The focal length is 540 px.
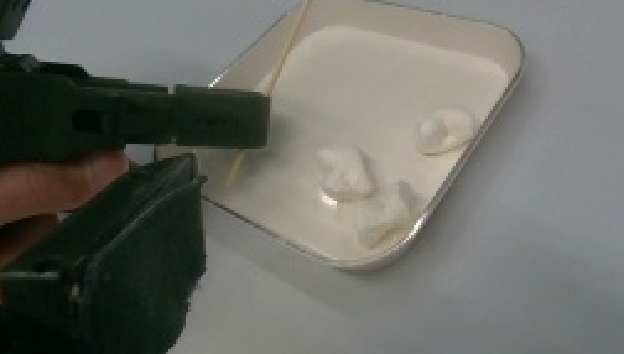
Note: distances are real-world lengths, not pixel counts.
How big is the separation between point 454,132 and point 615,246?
0.269 ft

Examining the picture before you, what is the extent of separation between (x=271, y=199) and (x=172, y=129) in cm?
5.8

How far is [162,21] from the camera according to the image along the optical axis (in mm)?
400

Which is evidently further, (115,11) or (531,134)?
(115,11)

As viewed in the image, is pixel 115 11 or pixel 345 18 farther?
pixel 115 11

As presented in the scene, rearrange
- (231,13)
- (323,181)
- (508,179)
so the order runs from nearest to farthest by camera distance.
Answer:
(508,179), (323,181), (231,13)

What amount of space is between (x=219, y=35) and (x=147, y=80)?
2.15 inches

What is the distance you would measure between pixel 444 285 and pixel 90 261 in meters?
0.161

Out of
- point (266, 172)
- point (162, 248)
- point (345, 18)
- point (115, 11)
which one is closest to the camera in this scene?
point (162, 248)

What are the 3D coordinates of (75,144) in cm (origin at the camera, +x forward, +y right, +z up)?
(20.6, -8.5, 1.2)

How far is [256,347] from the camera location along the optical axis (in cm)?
21.3

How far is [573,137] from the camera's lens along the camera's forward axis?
22.5 centimetres

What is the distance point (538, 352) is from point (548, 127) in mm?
104

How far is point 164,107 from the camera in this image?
0.221 meters

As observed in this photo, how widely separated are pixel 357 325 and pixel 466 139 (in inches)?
3.67

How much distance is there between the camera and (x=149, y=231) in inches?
2.95

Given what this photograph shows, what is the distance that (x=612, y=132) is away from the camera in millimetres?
220

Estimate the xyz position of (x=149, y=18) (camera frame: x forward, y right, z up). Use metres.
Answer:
(0.408, -0.118, 0.117)

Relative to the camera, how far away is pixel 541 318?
0.602 feet

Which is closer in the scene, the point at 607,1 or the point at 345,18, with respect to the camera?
the point at 607,1

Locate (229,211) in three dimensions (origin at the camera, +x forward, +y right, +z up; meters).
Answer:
(0.241, -0.035, -0.015)

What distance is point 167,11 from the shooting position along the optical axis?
0.408 m

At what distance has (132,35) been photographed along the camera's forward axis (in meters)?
0.398
